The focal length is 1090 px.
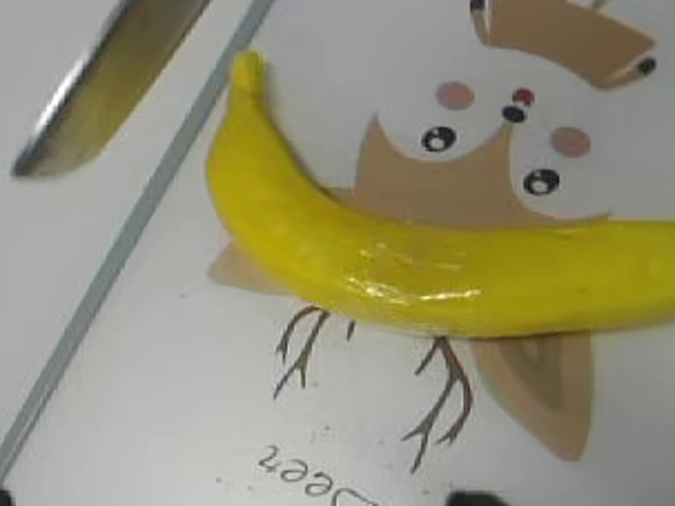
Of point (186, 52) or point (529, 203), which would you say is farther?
point (186, 52)

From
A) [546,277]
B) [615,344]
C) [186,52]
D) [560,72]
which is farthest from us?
[186,52]

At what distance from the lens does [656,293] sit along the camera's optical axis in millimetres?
349

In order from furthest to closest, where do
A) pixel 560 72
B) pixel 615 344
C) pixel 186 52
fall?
pixel 186 52 → pixel 560 72 → pixel 615 344

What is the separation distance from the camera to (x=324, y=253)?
1.185 ft

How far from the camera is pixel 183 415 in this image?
390 millimetres

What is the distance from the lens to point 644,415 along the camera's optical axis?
0.37 meters

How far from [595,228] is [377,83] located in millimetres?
102

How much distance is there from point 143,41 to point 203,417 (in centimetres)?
15.5

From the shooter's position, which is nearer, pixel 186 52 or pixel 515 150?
pixel 515 150

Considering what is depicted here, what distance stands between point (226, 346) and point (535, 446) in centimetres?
11.2

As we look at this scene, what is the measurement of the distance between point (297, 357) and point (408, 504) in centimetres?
6.3

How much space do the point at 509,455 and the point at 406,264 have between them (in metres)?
0.07

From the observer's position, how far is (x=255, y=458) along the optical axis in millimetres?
382

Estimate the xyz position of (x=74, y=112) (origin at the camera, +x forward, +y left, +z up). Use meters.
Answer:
(0.433, 0.106, 0.057)

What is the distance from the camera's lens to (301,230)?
0.36 m

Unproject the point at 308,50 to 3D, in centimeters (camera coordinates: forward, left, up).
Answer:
(41.9, 1.1, 7.7)

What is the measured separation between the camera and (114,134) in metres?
0.43

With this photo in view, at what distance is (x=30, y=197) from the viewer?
42.6 cm

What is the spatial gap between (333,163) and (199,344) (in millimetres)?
83

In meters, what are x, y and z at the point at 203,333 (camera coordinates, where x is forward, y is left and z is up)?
(0.396, 0.049, -0.029)

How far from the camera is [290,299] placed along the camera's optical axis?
395 mm

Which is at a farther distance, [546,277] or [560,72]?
[560,72]
